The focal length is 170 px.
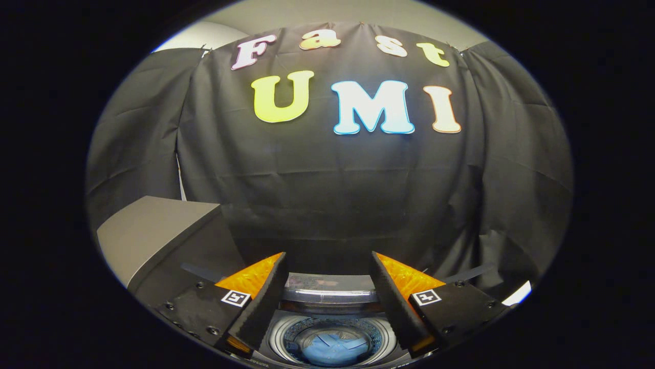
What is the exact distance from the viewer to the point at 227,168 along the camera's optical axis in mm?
726

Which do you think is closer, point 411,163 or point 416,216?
point 411,163

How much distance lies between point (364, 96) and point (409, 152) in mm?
350

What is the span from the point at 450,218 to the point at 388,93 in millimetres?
802

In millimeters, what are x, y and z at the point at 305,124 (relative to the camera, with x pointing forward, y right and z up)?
(686, -117, 343)

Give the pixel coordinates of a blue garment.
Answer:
[331,349]

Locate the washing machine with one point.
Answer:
[286, 328]

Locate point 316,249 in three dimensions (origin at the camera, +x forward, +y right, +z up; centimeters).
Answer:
(84.5, -8.3, -35.1)

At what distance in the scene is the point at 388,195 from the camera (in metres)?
0.731

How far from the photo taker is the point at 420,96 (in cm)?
57.6

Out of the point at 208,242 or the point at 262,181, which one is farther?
the point at 262,181

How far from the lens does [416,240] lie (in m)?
0.798

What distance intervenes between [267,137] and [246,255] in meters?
0.790

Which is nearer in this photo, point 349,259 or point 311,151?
point 311,151

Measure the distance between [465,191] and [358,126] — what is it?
0.678 metres

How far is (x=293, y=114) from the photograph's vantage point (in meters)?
0.676

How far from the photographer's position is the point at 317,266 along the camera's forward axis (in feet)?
2.885

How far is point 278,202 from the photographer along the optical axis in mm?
791

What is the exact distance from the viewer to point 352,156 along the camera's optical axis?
2.302 feet
